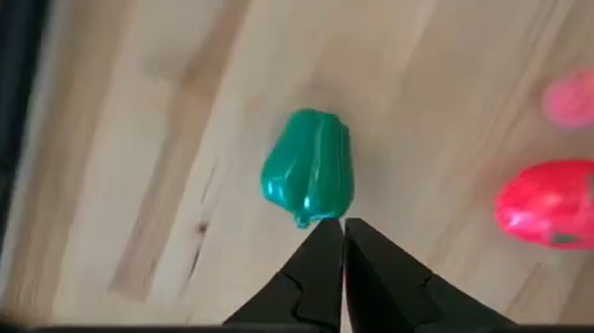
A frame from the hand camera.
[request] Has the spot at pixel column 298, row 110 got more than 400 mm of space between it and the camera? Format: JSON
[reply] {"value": false}
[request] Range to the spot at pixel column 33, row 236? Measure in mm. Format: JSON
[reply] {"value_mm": 254}
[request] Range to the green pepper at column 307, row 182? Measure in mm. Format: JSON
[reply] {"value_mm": 205}
